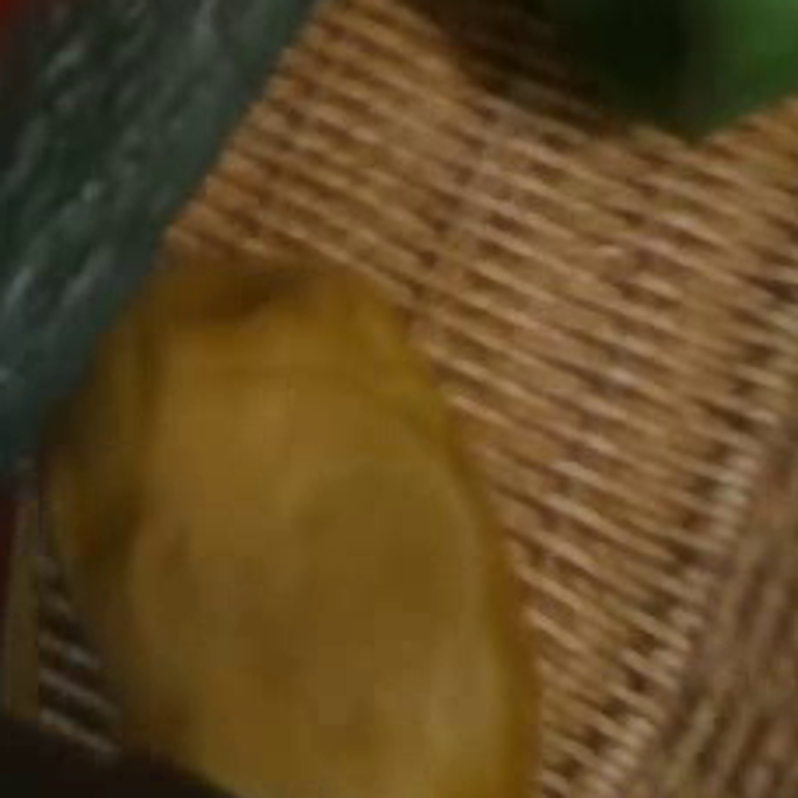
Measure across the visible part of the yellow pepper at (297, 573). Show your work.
Actual size ≈ 5.4 cm
Edge pixels: (97, 650), (489, 500)
Size in the image = √((489 - 97)² + (650 - 500)²) = 420 px
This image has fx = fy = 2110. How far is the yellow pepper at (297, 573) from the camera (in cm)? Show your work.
Depth = focal length × actual size / size in the image = 2110 × 5.4 / 420 = 27.1 cm
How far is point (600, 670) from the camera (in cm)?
31.5
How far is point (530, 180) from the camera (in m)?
0.332
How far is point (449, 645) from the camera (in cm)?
26.7
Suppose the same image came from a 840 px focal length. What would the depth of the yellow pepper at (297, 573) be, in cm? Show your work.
Depth = focal length × actual size / size in the image = 840 × 5.4 / 420 = 10.8 cm
